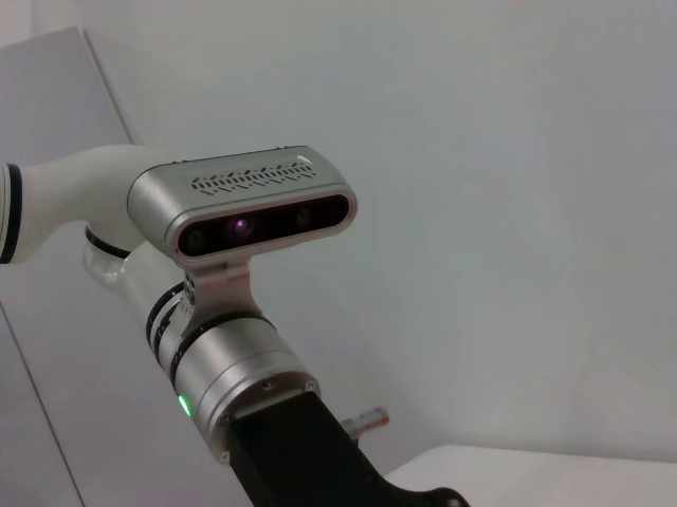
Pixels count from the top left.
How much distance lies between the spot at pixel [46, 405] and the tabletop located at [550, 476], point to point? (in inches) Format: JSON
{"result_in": 41.9}

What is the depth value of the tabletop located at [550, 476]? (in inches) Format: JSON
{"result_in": 24.1}

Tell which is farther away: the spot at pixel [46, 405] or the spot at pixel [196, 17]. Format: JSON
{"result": "spot at pixel [46, 405]"}

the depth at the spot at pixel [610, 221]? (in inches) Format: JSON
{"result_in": 21.0}

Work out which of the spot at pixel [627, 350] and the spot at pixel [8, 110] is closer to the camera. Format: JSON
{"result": "spot at pixel [627, 350]"}

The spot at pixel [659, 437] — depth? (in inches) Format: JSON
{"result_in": 22.1}

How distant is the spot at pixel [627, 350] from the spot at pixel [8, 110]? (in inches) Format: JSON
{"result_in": 54.7}

